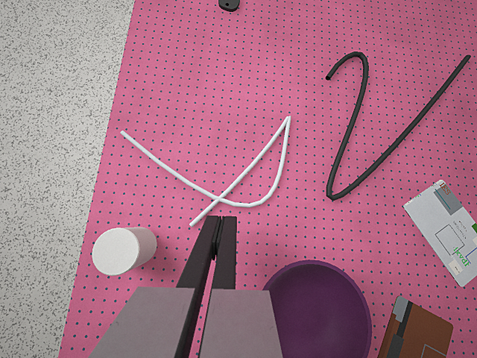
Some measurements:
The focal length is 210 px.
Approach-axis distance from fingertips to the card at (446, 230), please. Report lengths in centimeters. 5.2 centimeters
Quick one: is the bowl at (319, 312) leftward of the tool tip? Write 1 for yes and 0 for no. 0
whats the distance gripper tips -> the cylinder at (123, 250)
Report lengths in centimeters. 6.9 centimeters
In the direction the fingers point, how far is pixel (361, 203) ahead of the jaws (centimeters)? 5.7 centimeters
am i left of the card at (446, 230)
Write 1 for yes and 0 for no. 1
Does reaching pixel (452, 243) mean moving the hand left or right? Right
